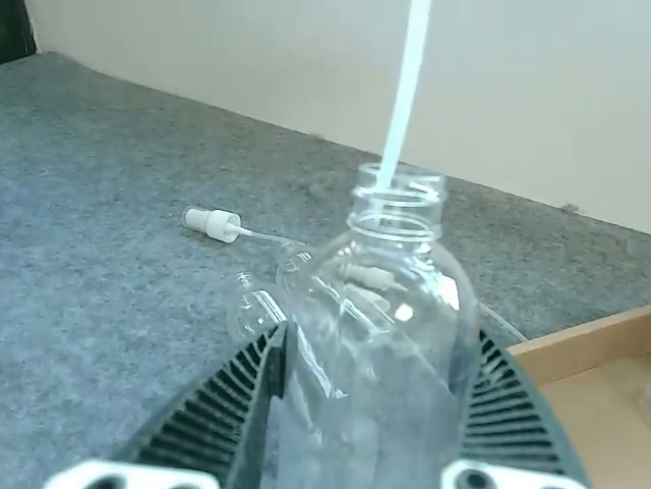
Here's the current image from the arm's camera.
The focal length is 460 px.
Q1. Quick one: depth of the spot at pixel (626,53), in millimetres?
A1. 358

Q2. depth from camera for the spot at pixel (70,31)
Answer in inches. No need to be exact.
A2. 24

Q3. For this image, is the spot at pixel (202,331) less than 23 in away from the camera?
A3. yes

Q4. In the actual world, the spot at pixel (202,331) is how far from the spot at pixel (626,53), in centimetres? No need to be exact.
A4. 38

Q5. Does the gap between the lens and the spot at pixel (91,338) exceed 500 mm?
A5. no

